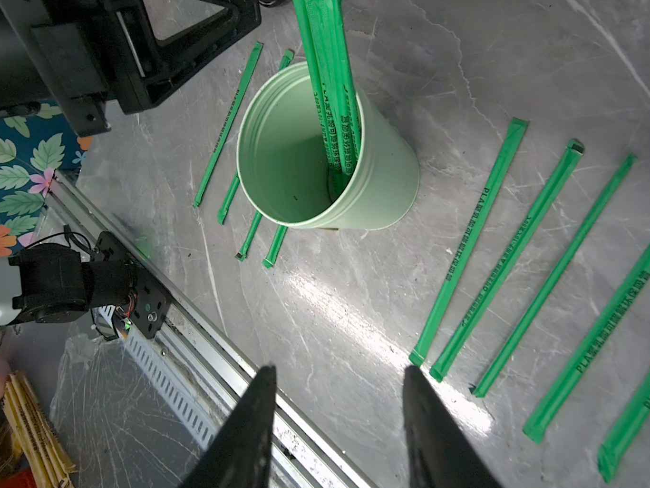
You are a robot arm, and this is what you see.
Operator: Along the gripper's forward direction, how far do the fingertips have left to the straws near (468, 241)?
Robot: About 19.2 centimetres, forward only.
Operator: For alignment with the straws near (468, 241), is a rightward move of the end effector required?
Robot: yes
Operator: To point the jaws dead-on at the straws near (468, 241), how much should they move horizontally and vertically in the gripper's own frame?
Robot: Shift 12.8 centimetres right and 7.8 centimetres down.
